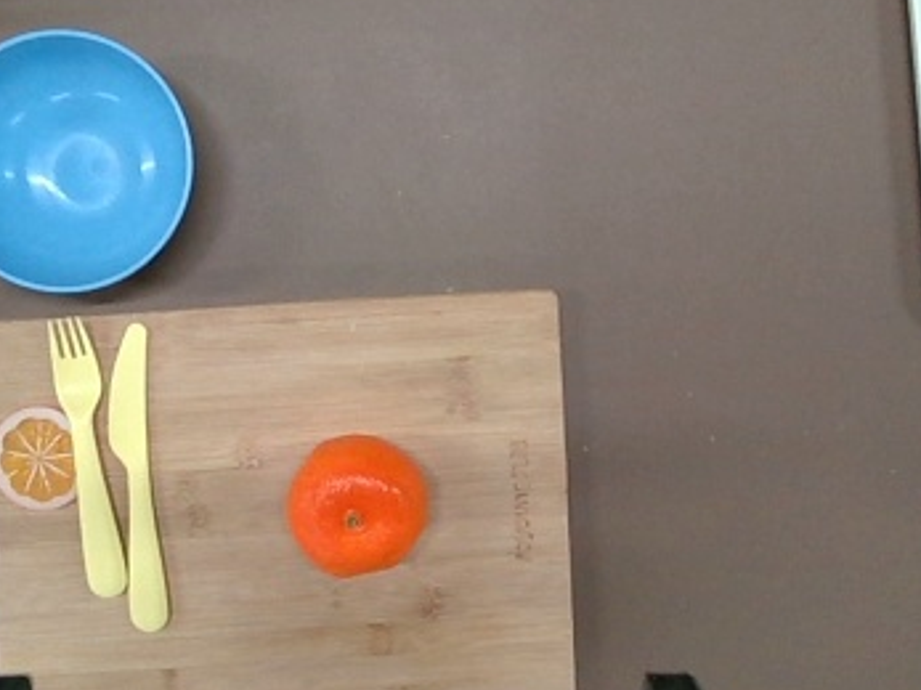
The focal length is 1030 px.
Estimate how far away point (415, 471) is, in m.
0.547
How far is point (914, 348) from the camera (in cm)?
59.1
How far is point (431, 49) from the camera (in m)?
0.576
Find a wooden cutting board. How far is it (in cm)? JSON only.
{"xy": [272, 640], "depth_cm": 58.2}
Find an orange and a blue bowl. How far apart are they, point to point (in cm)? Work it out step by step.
Orange: pixel (359, 489), depth: about 52.0 cm
Blue bowl: pixel (59, 136), depth: about 55.8 cm
Offset across the image: about 24.8 cm
Depth offset = 55.8 - 52.0 = 3.8 cm
Total distance = sqrt(offset across the image^2 + depth offset^2) = sqrt(24.8^2 + 3.8^2) = 25.1 cm
